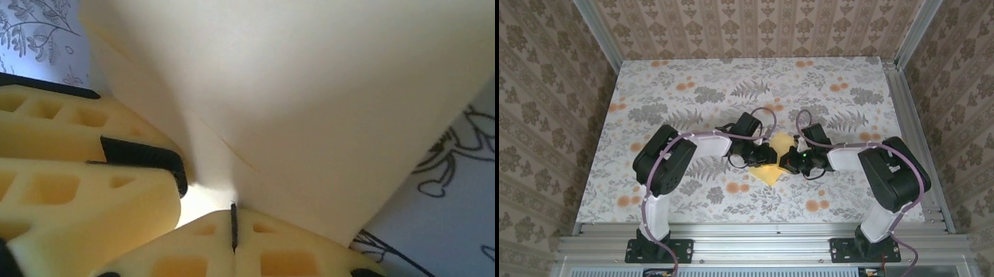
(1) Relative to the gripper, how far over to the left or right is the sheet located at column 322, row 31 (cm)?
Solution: right by 1.4
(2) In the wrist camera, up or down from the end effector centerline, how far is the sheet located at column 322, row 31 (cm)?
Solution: up by 5.5
